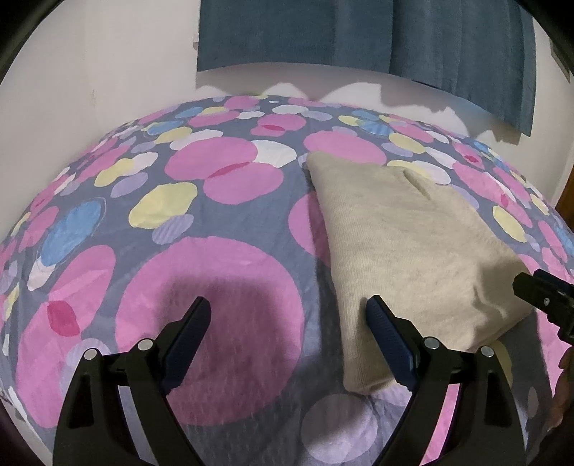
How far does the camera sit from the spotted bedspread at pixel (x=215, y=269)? Roughly 0.161 m
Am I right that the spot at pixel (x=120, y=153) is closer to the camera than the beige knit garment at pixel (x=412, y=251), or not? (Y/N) N
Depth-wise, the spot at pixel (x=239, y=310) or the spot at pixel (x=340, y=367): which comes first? The spot at pixel (x=340, y=367)
